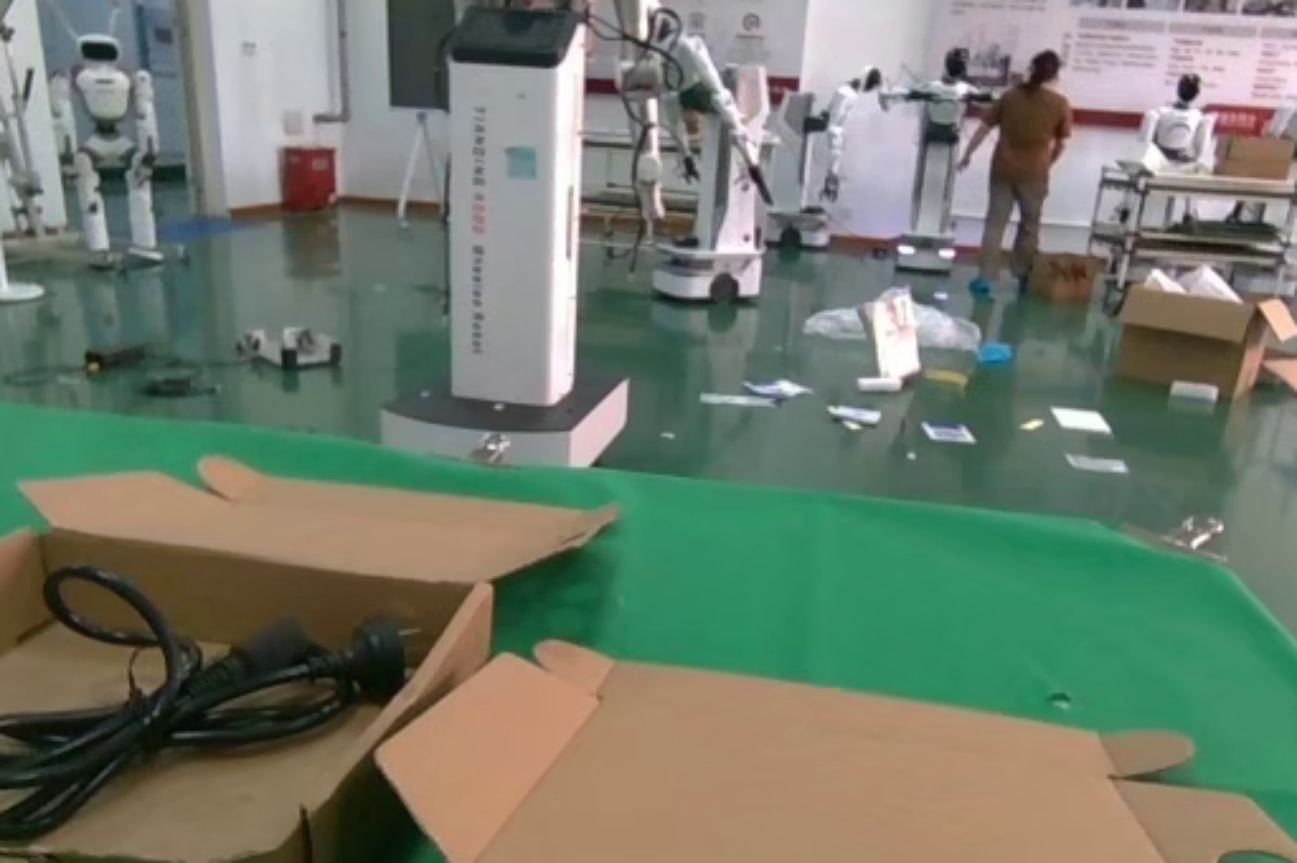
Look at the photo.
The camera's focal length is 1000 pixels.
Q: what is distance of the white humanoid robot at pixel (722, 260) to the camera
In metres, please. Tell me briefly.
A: 5.53 m, roughly.
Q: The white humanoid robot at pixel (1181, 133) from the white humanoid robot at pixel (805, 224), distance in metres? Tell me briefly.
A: 2.34 m or so.
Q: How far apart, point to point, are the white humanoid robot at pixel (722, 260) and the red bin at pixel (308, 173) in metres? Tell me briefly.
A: About 3.07 m.
